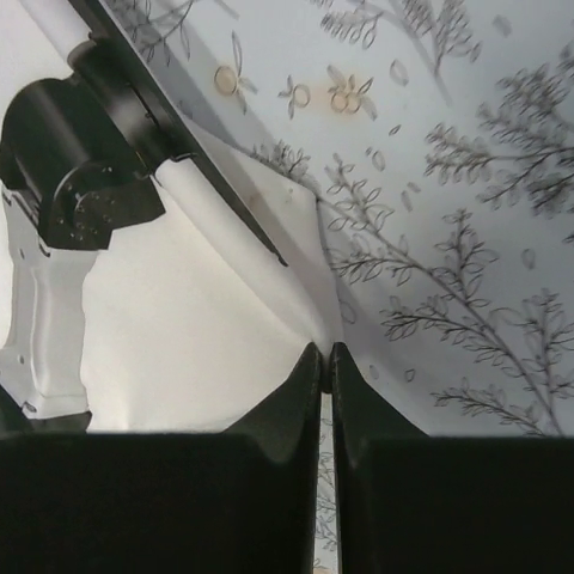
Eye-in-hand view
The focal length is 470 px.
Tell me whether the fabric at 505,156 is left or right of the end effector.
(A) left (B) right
B
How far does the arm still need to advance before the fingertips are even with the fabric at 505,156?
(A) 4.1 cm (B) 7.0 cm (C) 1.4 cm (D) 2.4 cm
D
